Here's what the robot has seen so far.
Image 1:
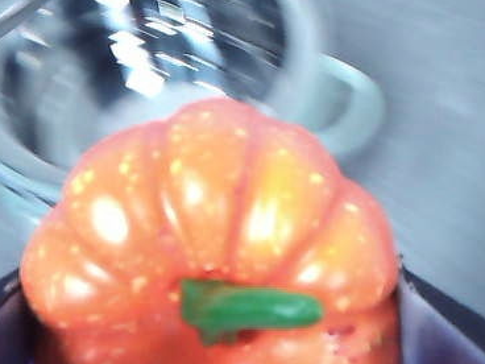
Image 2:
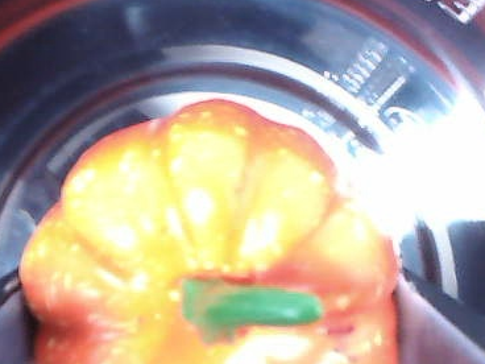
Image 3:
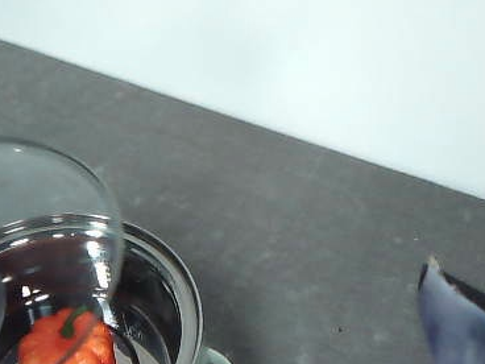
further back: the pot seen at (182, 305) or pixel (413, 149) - Pixel (413, 149)
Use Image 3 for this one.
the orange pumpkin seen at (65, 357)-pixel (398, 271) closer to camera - The orange pumpkin seen at (65, 357)
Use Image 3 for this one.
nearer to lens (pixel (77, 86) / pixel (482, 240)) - Pixel (482, 240)
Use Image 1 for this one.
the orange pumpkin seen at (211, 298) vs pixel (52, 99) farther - Pixel (52, 99)
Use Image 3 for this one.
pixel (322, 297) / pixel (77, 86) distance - 52 cm
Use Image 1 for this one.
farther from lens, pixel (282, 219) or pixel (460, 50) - Pixel (460, 50)
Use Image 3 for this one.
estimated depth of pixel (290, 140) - 87 cm
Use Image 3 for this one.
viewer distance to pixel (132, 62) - 93 cm
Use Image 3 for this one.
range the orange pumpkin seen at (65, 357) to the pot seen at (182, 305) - 10 cm
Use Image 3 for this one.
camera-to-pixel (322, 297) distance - 67 cm
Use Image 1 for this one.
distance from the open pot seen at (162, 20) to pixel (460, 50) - 26 cm
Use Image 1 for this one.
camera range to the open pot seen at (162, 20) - 48 cm
